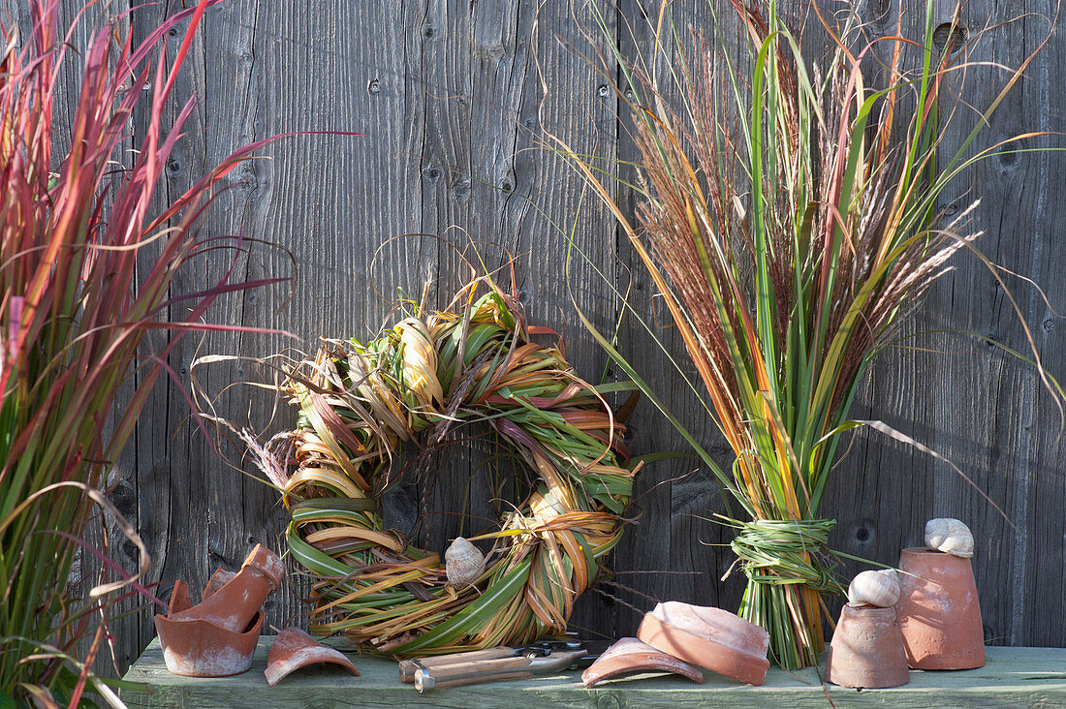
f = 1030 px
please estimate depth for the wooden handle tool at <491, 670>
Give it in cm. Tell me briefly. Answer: It's about 86.8 cm away.
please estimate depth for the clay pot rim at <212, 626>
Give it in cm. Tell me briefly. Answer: It's about 86.4 cm away.
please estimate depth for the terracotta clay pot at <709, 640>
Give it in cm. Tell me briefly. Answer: It's about 85.7 cm away.
